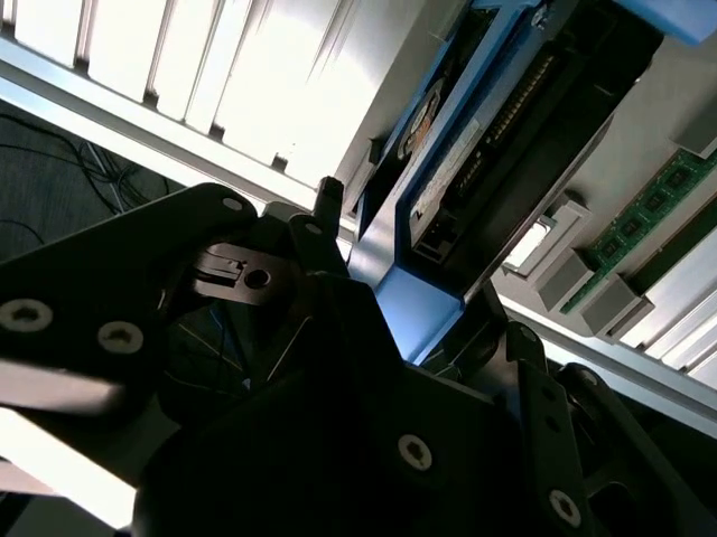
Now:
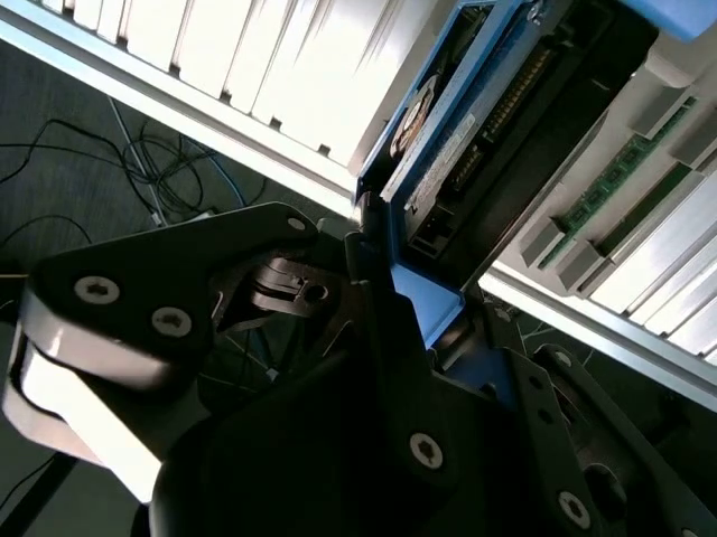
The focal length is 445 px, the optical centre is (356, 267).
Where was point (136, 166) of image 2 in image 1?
[94, 163]
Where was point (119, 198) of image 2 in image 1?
[78, 199]
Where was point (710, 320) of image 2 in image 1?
out of view
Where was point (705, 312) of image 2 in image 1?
out of view
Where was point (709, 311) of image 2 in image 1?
out of view
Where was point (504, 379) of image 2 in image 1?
on the gripper
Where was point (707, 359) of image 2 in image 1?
out of view
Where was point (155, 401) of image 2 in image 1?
on the gripper
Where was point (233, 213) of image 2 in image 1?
on the gripper
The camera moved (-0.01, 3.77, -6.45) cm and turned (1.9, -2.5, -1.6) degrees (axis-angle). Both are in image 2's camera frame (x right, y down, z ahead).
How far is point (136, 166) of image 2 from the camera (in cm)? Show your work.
Same point in image 1: (94, 163)
Lens distortion: small
Corrected for the turn = (94, 163) rotated by (-1.9, 2.5, 1.6) degrees = (124, 174)
Parallax in x = 124 - 136 = -12 px
Pixels from centre = 124 - 356 = -232 px
Depth = (focal length * move right - pixels from centre * move ahead) / parallax = (445 * (-0.01) - (-232) * (-6.45)) / (-12) = (-4.45 - 1496.4) / (-12) = -1500.85 / (-12) = 125.1 cm
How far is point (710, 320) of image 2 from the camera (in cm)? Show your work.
Same point in image 1: out of view, so can't triangulate
Depth: about 35.7 cm
